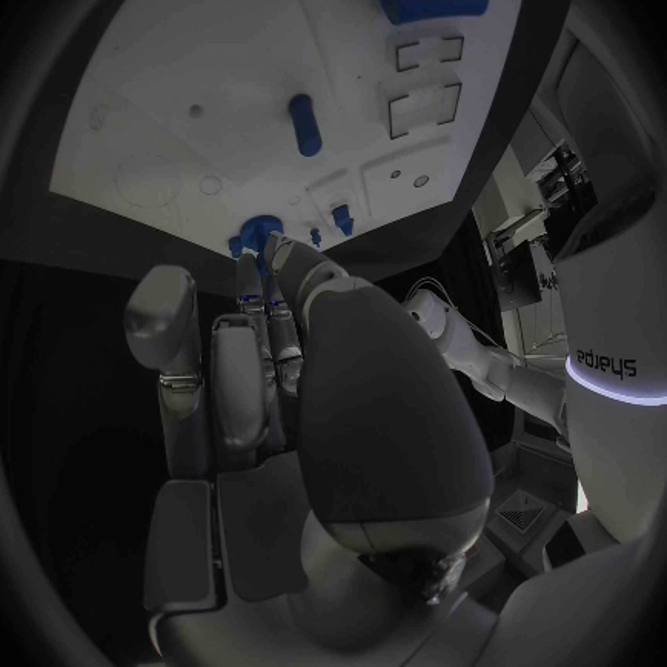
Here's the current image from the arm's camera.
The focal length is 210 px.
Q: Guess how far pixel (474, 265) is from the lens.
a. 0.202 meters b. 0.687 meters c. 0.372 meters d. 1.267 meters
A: d
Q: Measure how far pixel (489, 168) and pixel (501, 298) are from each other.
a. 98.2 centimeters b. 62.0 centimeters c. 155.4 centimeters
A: c
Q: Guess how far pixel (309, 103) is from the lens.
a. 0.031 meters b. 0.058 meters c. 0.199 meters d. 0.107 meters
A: d
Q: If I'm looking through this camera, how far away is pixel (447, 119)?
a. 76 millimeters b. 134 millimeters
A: b
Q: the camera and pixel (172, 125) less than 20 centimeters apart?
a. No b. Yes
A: b
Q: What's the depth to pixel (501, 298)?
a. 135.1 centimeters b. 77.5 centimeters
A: a
